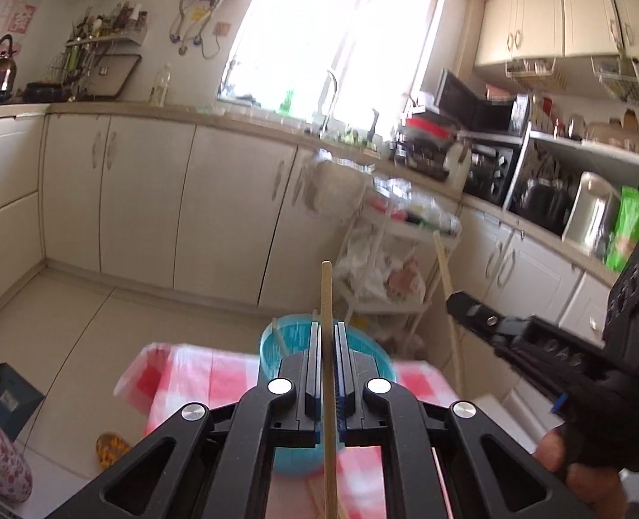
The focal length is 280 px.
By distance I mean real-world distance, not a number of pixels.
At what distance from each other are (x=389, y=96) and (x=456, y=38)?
0.695 metres

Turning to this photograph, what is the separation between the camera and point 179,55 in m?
1.033

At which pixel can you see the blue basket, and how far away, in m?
[288,342], 0.271 m

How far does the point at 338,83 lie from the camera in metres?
1.357

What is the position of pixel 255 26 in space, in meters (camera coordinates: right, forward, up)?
(-0.359, 1.121, 1.297)

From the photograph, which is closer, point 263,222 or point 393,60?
point 263,222

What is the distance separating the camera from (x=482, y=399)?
66.2cm

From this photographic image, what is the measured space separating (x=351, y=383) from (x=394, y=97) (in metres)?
1.716

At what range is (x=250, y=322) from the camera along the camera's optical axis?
3.740 feet

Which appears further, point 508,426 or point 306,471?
point 508,426

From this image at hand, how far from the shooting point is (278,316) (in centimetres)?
118.9

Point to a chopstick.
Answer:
[327,311]

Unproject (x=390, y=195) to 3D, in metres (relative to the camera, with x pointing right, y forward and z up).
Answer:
(0.209, 0.791, 0.190)

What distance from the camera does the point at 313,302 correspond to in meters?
1.182

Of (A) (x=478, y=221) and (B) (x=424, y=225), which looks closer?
(B) (x=424, y=225)

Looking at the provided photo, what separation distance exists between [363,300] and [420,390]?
0.474 m

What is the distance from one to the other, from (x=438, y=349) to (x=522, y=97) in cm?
130.0

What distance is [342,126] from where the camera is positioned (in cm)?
140.0

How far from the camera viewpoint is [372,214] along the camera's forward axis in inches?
33.29
